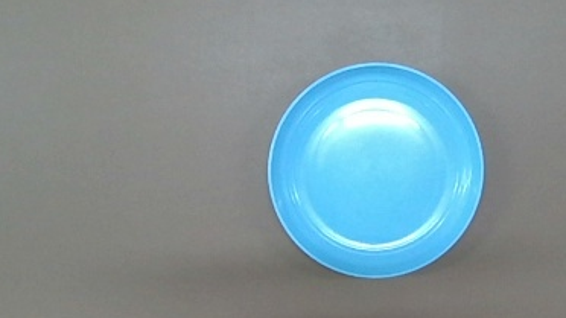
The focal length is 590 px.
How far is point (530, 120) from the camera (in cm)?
55.6
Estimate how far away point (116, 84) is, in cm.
55.6
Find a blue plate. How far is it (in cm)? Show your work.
Location: (375, 162)
Endpoints: (268, 170), (483, 170)
Span in pixels = 483 - 268 = 215 px
Actual span: about 19.7 cm
Depth = focal length * actual span / span in pixels = 590 * 19.7 / 215 = 54.1 cm
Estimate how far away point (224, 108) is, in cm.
55.8
